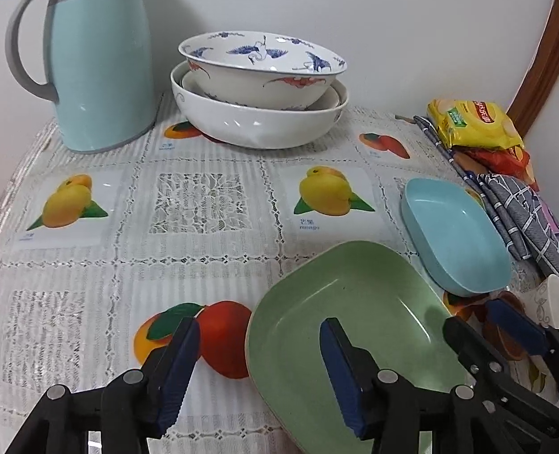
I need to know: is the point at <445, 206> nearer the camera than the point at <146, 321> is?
no
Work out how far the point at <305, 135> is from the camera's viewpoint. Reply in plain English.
Judging by eye, the point at <305, 135> is 254 mm from the camera.
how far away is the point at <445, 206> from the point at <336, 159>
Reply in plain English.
The direct distance between the point at <336, 159> and the point at <445, 206> works out to 144 mm.
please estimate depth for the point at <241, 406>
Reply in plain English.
Seen from the camera, the point at <241, 406> lies at a depth of 137 mm.
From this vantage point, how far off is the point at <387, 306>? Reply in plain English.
The point at <387, 306> sits 187 mm from the camera.
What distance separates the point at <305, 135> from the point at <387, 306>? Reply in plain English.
In the real scene, the point at <305, 135> and the point at <387, 306> are separated by 169 mm, point to point.
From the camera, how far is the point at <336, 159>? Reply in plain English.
Relative to the camera, the point at <336, 159> sits at a depth of 299 mm.
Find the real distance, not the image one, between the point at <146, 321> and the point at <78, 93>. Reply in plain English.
The point at <146, 321> and the point at <78, 93> are 229 mm apart.
